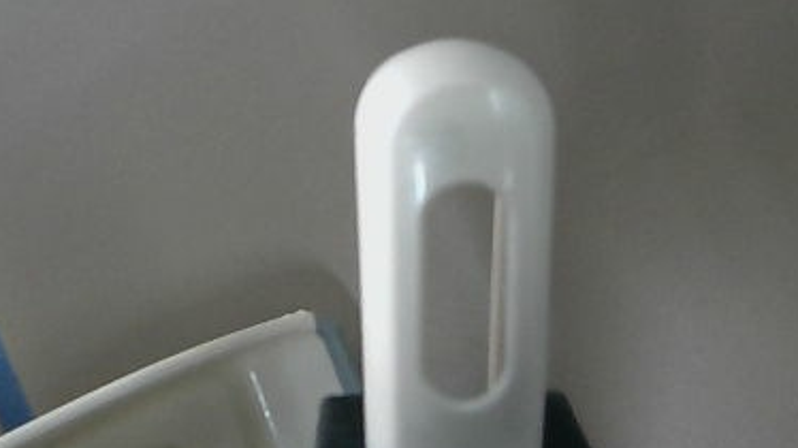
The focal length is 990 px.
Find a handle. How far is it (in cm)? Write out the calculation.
Position in the image: (455, 114)
Edges: (363, 325), (545, 325)
Size in pixels = 545 - 363 = 182 px
True size ≈ 2.5 cm
Distance from the camera = focal length × true size / size in pixels = 990 × 2.5 / 182 = 13.6 cm
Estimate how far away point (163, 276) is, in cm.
24.4
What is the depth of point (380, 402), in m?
0.137
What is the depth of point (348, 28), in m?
0.233
